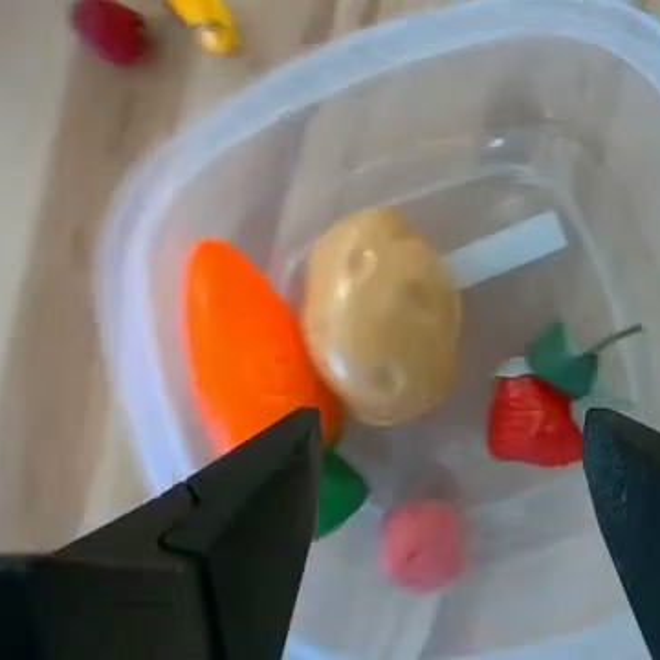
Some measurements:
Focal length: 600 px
From the camera's view, which side of the gripper is the carrot on, left or right? left
Suppose the picture is rotated 360 degrees. Which side of the gripper would the carrot then be on, left or right? left
If the image were flipped left-to-right, on which side of the tan potato would the red strawberry at column 536, row 433 be, right or left? left
Is the list [the red strawberry at column 536, row 433, the tan potato] already sorted by image x from largest to smallest, with x growing rightward? yes
If the picture loses rows of pixels from its bottom, does the red strawberry at column 536, row 433 outlast the tan potato? no
